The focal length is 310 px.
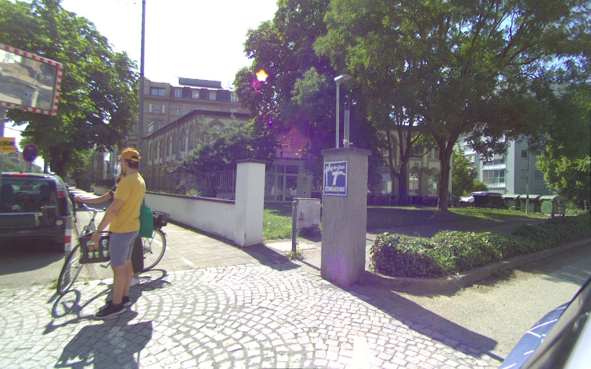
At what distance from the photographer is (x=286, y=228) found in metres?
8.63

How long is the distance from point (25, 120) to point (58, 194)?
10.1m

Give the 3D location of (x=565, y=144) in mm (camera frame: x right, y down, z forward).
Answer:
(9094, -1176, 10141)

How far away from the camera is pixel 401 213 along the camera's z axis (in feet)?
48.3

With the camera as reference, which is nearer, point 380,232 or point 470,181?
point 380,232

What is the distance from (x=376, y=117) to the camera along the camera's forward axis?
11018 millimetres

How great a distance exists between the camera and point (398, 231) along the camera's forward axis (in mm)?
9675

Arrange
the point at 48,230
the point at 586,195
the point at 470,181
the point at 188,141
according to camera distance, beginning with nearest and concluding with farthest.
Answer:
the point at 48,230 → the point at 188,141 → the point at 586,195 → the point at 470,181

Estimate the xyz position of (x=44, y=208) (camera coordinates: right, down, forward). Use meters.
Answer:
(-4.83, 0.51, 5.97)

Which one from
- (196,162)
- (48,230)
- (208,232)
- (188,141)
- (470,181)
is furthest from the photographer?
(470,181)

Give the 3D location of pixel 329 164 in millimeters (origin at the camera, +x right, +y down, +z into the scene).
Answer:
(593, -254, 4765)

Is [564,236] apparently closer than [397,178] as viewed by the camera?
Yes

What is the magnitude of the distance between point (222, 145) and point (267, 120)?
3.90 m

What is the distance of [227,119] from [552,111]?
2292 cm

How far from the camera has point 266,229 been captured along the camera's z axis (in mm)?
8649

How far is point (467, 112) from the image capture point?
9.52m

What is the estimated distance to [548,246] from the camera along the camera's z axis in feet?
23.9

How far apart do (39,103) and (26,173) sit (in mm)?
7504

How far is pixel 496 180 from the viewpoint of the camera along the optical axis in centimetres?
5272

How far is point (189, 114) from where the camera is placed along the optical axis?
2854 cm

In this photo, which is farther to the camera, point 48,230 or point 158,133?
point 158,133

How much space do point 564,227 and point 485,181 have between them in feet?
176

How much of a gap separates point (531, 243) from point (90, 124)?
29.4 m
